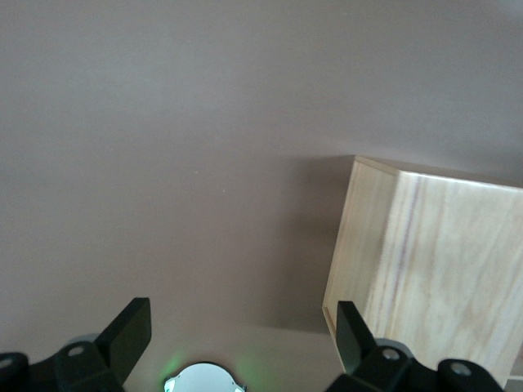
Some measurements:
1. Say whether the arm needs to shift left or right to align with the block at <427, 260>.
Should be right.
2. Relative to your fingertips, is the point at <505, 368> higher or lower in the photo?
In the photo, the point at <505, 368> appears lower than the fingertips.
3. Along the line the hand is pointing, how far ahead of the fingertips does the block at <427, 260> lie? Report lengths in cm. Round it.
29 cm or so.
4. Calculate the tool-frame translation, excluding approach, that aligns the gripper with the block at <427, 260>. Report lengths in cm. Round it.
You'd move 25 cm to the right and 5 cm down.
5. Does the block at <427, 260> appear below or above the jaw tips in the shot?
In the shot, the block at <427, 260> is above the jaw tips.
